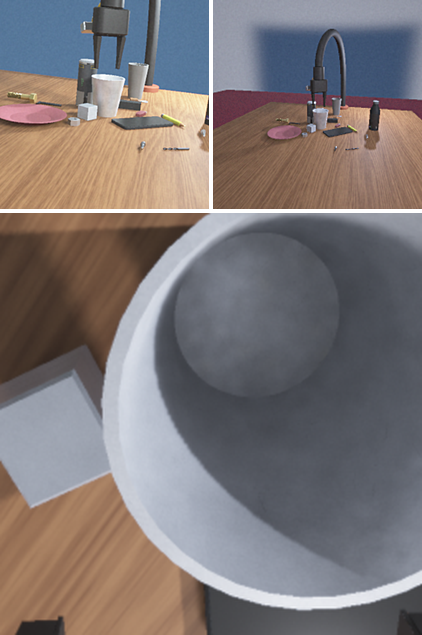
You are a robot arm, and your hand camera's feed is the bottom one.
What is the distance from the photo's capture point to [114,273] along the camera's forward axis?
0.674 feet

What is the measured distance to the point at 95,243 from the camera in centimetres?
20.1

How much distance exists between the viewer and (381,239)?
0.493 feet

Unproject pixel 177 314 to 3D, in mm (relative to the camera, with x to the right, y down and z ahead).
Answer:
(-11, -37, 208)

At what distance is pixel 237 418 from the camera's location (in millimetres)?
204

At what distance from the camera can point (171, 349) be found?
195 millimetres

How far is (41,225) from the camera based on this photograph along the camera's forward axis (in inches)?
7.80

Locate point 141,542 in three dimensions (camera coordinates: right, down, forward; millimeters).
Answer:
(-27, 47, 242)

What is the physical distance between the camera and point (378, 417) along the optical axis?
0.582ft

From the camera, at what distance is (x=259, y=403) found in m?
0.216

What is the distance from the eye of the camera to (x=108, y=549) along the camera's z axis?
9.54 inches

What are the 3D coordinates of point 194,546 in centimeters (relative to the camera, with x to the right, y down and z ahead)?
(-0.4, 2.6, 13.3)

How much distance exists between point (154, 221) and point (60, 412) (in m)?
0.070

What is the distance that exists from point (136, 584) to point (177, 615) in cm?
2.3
